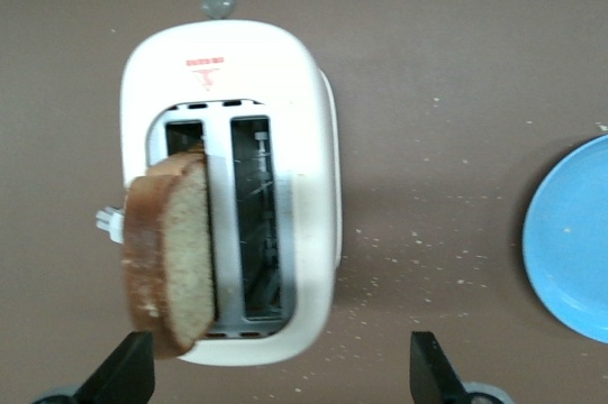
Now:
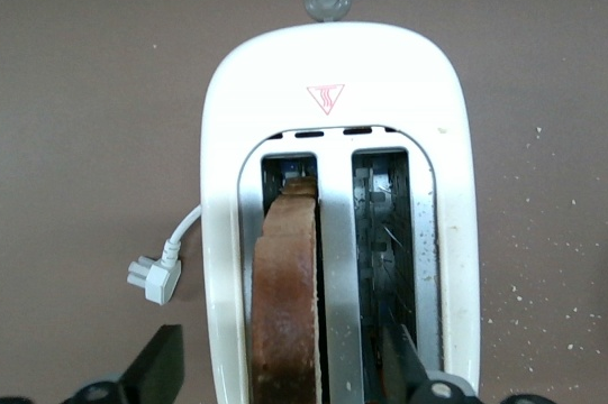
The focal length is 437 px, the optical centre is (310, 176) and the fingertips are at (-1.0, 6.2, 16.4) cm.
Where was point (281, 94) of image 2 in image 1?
[174, 76]
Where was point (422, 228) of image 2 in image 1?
[280, 175]
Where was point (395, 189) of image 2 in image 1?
[270, 148]
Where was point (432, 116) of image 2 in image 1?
[284, 91]
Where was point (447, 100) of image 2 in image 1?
[297, 79]
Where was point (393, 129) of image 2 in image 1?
[258, 102]
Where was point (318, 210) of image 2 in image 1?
[206, 163]
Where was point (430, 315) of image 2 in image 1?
[288, 240]
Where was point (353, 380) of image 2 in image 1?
[235, 288]
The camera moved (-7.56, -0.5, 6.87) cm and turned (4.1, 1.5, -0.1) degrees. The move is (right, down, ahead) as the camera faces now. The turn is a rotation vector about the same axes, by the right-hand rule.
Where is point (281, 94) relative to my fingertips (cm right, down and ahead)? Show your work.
Match in image 1: (174, 76)
Lens distortion: small
Corrected for the turn = (174, 76) rotated by (-4.1, -1.5, 0.1) degrees = (163, 107)
Disparity in x = 163 - 281 = -118 px
Pixels from centre = 163 - 310 = -147 px
Depth = (focal length × move right - pixels from centre × move ahead) / disparity = (437 × (-7.56) - (-147) × 6.87) / (-118) = (-3303.72 - (-1009.89)) / (-118) = -2293.83 / (-118) = 19.4 cm
Right of the camera = (x - centre x) × depth / focal length = (281 - 310) × 19.4 / 437 = -1.3 cm
Down from the camera = (y - centre y) × depth / focal length = (94 - 176) × 19.4 / 437 = -3.6 cm
From the fingertips = (right, down, depth) - fingertips = (-1.3, -3.6, 19.4) - (-1.0, 6.2, 16.4) = (-0.3, -9.8, 3.0) cm
Would the fingertips close on that exact spot? no
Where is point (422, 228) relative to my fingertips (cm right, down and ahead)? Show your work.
Match in image 1: (280, 175)
Lens distortion: small
Corrected for the turn = (280, 175) rotated by (-4.1, -1.5, 0.1) degrees = (268, 206)
Disparity in x = 268 - 422 = -154 px
Pixels from centre = 268 - 310 = -42 px
Depth = (focal length × move right - pixels from centre × move ahead) / disparity = (437 × (-7.56) - (-42) × 6.87) / (-154) = (-3303.72 - (-288.54)) / (-154) = -3015.18 / (-154) = 19.6 cm
Right of the camera = (x - centre x) × depth / focal length = (422 - 310) × 19.6 / 437 = 5.0 cm
Down from the camera = (y - centre y) × depth / focal length = (228 - 176) × 19.6 / 437 = 2.3 cm
From the fingertips = (right, down, depth) - fingertips = (5.0, 2.3, 19.6) - (-1.0, 6.2, 16.4) = (6.0, -3.9, 3.2) cm
Would the fingertips close on that exact spot? no
